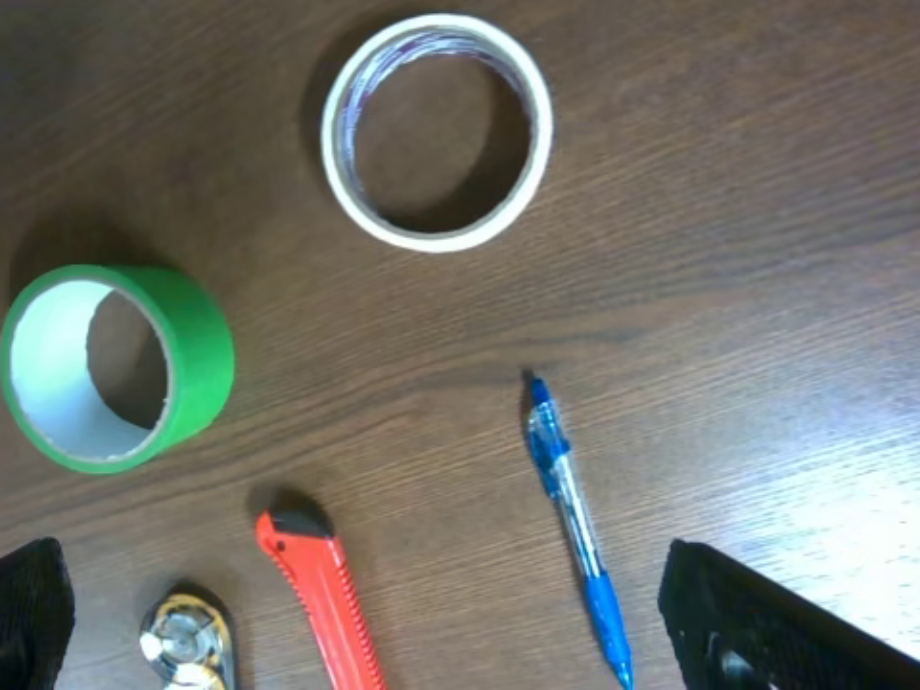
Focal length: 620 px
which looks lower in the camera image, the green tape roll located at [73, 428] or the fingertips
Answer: The fingertips.
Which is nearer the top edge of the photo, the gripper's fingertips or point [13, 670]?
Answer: The gripper's fingertips.
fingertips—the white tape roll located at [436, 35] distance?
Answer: Roughly 21.8 centimeters.
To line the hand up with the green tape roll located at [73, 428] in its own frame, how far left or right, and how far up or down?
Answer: Left by 13.9 centimeters and down by 8.3 centimeters.
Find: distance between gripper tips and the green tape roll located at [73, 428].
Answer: Roughly 23.6 centimeters.
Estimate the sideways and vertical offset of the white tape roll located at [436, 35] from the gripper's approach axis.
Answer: Right by 2.4 centimeters and up by 8.0 centimeters.
